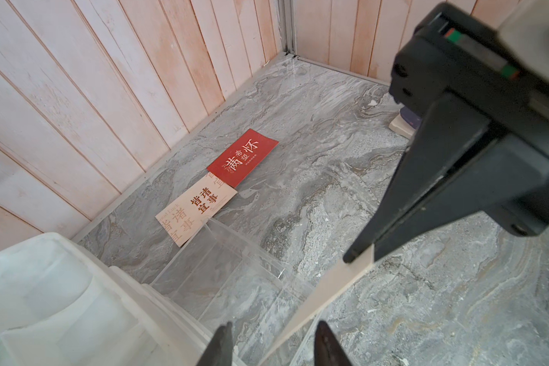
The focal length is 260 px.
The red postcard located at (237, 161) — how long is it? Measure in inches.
around 5.2 in
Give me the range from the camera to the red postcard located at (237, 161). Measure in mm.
Approximately 545 mm.
